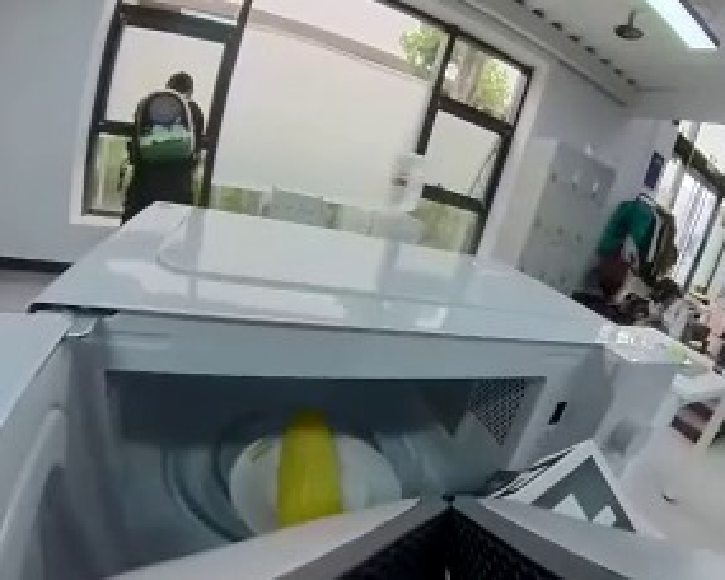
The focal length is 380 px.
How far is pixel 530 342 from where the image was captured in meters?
0.242

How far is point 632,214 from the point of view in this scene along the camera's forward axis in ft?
12.264

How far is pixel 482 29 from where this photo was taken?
295.9cm

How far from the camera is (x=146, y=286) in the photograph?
19.1cm

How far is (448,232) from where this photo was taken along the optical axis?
393.5 cm

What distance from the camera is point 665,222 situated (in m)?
3.660

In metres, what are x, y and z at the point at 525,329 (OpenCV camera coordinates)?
(0.116, 0.028, 0.258)

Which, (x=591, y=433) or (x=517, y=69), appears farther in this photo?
(x=517, y=69)

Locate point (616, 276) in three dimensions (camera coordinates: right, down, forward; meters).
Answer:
(2.922, -0.195, 3.831)

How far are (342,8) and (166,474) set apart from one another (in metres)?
3.577

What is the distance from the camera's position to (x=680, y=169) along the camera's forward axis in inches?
166.41

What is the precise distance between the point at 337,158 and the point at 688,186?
508.2cm

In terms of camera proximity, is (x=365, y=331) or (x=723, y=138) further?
(x=723, y=138)

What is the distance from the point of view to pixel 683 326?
2.747 metres

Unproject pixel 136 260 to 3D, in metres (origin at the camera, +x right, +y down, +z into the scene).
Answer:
(-0.136, -0.018, 0.223)

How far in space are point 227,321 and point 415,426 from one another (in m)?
0.330

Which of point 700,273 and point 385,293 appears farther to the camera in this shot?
point 700,273

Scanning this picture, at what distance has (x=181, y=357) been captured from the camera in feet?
0.571

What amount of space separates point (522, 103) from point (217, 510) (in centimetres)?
418.8

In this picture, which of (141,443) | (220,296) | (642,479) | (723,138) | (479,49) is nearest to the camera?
(220,296)

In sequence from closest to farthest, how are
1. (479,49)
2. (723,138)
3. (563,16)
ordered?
(563,16) → (479,49) → (723,138)

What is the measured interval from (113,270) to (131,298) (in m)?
0.040

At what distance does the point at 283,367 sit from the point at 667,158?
5698 millimetres
